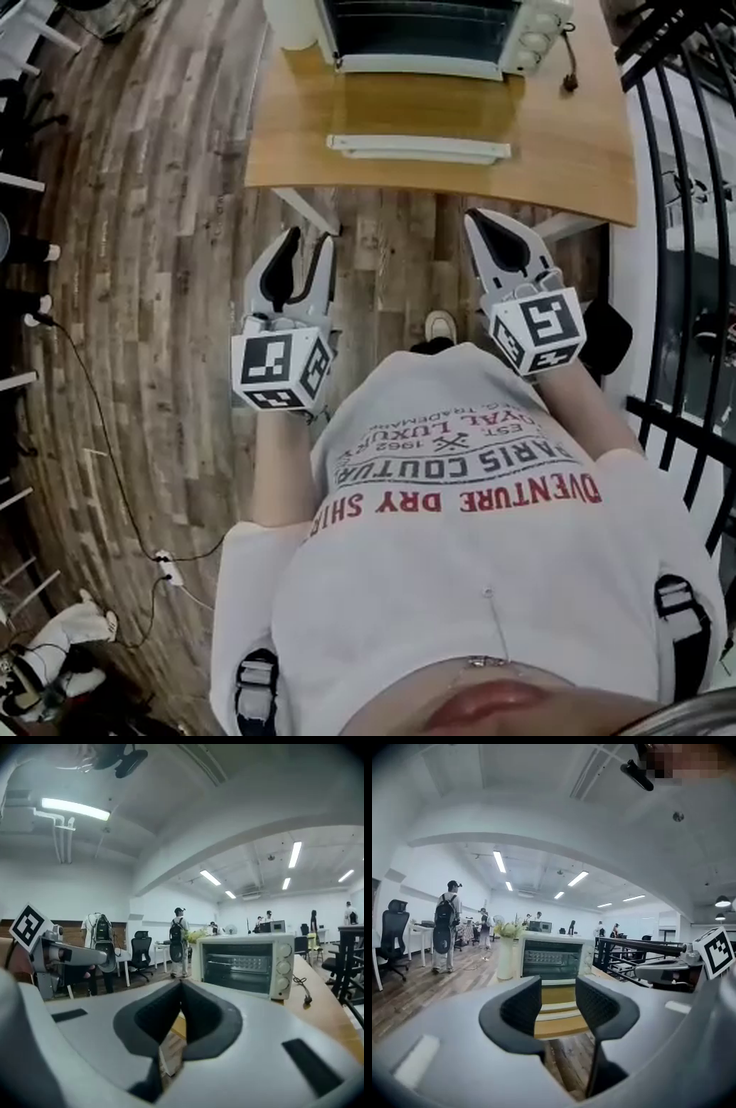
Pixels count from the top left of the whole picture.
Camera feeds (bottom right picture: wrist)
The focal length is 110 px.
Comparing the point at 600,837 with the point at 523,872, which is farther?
the point at 523,872

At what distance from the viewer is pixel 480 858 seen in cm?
298.4

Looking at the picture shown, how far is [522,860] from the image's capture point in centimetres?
353.7

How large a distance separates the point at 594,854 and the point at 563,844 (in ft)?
1.620

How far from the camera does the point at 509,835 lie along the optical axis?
1.046 m

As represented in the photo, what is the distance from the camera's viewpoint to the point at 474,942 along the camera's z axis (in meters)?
4.094

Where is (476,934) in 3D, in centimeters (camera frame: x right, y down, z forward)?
(-332.4, 38.4, 404.6)

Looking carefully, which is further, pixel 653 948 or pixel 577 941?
pixel 653 948

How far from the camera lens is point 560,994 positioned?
46.8 cm

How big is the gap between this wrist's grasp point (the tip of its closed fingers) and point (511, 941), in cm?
51.2

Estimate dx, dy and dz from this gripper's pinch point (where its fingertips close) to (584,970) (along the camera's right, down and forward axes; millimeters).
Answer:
(160, 207, 459)

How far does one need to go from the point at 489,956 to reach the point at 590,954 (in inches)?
130.12

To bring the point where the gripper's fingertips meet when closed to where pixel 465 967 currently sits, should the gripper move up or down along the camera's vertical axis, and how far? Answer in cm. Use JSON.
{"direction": "down", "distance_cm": 88.8}

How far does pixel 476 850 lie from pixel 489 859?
0.629 metres

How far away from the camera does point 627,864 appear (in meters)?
1.509

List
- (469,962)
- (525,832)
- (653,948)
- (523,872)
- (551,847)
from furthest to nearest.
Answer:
(523,872)
(469,962)
(551,847)
(525,832)
(653,948)

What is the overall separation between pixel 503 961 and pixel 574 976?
1.349 ft

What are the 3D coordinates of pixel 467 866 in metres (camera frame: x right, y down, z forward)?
(-2.999, -2.007, 2.825)

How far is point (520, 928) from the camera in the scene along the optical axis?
1.858 ft

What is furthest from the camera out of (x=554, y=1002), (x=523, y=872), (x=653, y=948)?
(x=523, y=872)

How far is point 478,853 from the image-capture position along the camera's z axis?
2.694 metres

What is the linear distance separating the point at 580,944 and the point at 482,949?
4076mm

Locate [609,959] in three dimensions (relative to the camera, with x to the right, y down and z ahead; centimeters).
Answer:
(74.5, 46.4, 131.7)

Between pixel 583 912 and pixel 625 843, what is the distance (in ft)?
15.357

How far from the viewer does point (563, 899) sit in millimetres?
5784

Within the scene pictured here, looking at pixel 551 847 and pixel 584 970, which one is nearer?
pixel 584 970

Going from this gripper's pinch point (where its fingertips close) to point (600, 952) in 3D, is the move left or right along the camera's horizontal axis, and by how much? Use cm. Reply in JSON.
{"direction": "right", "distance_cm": 65.1}
